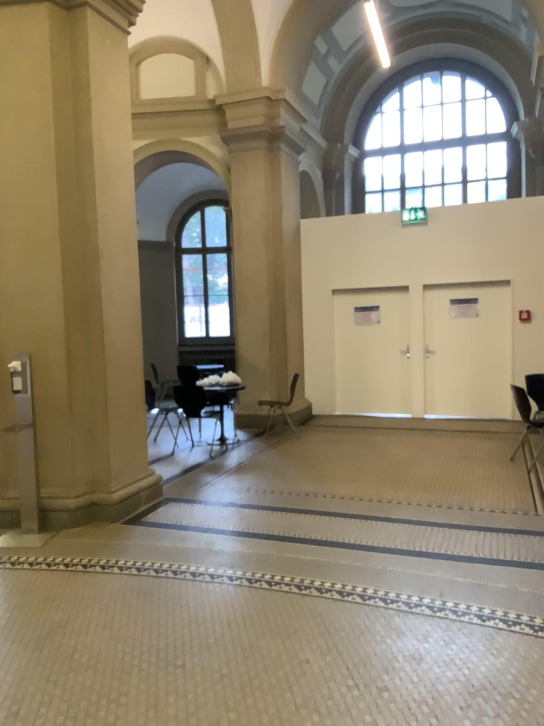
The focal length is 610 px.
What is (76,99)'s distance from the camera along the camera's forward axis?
4.67 meters

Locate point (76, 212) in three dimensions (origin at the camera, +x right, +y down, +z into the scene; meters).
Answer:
(-1.52, -1.14, 4.70)

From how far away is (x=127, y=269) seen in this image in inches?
195

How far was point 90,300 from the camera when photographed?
4.78 metres

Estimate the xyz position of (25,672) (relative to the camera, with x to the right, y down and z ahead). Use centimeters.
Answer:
(-110, 138, 271)

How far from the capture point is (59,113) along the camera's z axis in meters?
4.62

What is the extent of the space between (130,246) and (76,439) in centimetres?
160

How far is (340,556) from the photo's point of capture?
3.93 m

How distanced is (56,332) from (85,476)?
3.79 feet

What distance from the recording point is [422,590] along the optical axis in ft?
11.2

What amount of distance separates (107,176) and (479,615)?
13.3 ft

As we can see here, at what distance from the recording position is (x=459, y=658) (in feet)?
8.91

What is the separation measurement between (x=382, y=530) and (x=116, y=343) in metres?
2.51

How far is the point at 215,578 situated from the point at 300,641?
879mm

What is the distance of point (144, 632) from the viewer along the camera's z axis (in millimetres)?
3010

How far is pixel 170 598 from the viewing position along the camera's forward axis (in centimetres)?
338

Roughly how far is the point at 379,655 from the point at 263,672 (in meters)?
0.54

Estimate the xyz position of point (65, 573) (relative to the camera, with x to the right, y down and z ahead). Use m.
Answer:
(-1.28, 1.31, 3.76)
